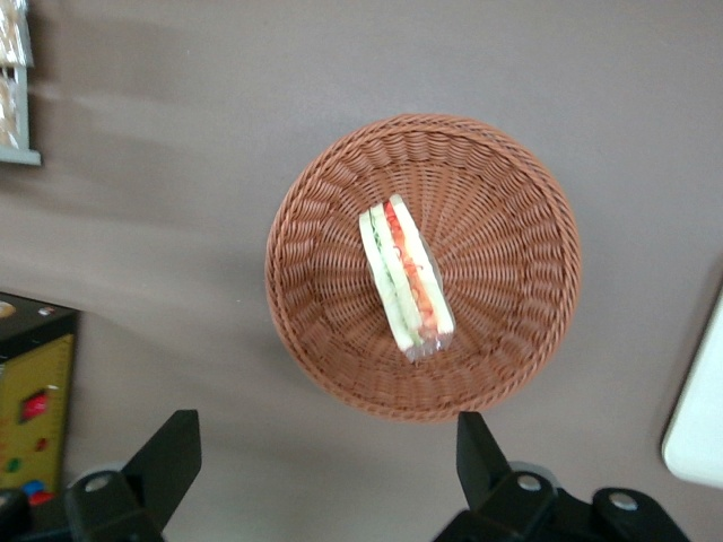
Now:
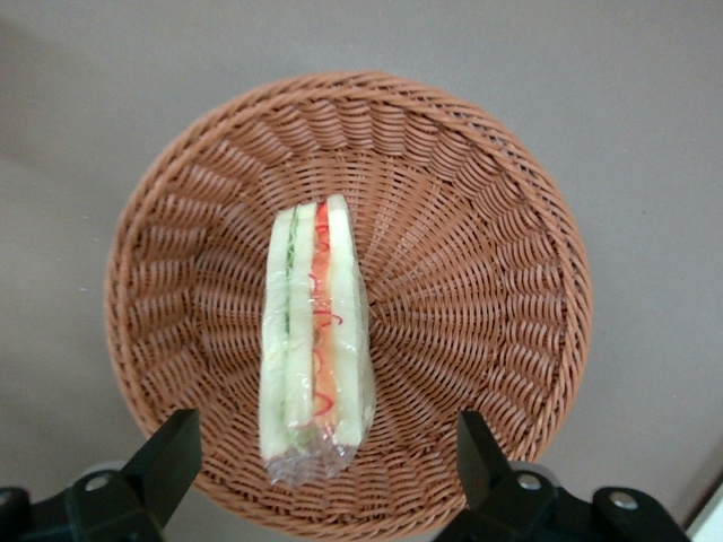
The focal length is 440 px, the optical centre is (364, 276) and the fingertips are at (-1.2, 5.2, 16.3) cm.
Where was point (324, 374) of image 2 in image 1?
[422, 298]
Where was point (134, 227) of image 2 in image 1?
[278, 246]
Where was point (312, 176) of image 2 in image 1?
[373, 187]
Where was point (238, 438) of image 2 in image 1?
[366, 372]
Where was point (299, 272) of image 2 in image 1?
[387, 247]
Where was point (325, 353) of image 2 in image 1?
[419, 287]
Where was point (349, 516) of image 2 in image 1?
[453, 402]
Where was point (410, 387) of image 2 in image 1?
[471, 310]
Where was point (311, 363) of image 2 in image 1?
[412, 294]
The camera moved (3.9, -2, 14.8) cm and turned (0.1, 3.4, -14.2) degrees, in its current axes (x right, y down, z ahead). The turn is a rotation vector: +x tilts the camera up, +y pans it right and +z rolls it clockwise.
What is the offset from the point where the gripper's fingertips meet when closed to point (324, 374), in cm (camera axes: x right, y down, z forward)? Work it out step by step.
Match in image 1: (422, 298)
Lens distortion: small
With the camera's turn undone = (422, 298) rotated by (-0.1, -3.4, 14.2) degrees = (389, 309)
Shift in x = 389 - 324 = 65 px
Pixels from centre = 389 - 364 = 25 px
Depth = (focal length * move right - pixels from centre * move ahead) / shift = (440 * 3.9 - 25 * 14.8) / 65 = (1716 - 370) / 65 = 1346 / 65 = 20.7 cm
Right of the camera = (x - centre x) * depth / focal length = (324 - 364) * 20.7 / 440 = -1.9 cm
Down from the camera = (y - centre y) * depth / focal length = (374 - 276) * 20.7 / 440 = 4.6 cm
From the fingertips = (right, down, depth) - fingertips = (-1.9, 4.6, 20.7) - (-1.2, 5.2, 16.3) = (-0.7, -0.6, 4.4) cm
Between the fingers? no
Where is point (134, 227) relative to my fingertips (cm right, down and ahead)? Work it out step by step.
Match in image 1: (278, 246)
Lens distortion: small
With the camera's turn undone = (278, 246) rotated by (-0.1, -3.4, 14.2) degrees = (261, 223)
Shift in x = 261 - 134 = 127 px
Pixels from centre = 261 - 364 = -103 px
Depth = (focal length * move right - pixels from centre * move ahead) / shift = (440 * 3.9 - (-103) * 14.8) / 127 = (1716 - (-1524.4)) / 127 = 3240.4 / 127 = 25.5 cm
Right of the camera = (x - centre x) * depth / focal length = (134 - 364) * 25.5 / 440 = -13.3 cm
Down from the camera = (y - centre y) * depth / focal length = (227 - 276) * 25.5 / 440 = -2.8 cm
From the fingertips = (right, down, depth) - fingertips = (-13.3, -2.8, 25.5) - (-1.2, 5.2, 16.3) = (-12.1, -8.0, 9.2) cm
Between the fingers? no
